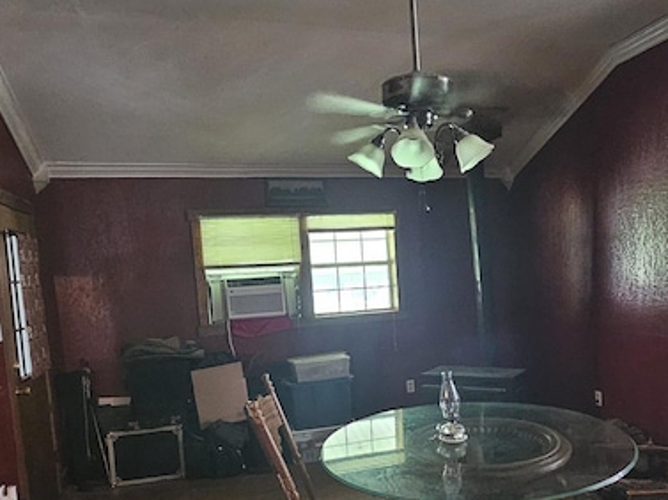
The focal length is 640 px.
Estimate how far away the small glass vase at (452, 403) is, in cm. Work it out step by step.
Opposite edges: (442, 370), (457, 445)
Physical size ≈ 35.3 cm
Size in pixels = sqrt((457 - 442)^2 + (445 - 370)^2) = 76 px
Distance = focal length * physical size / size in pixels = 640 * 35.3 / 76 = 297.3 cm
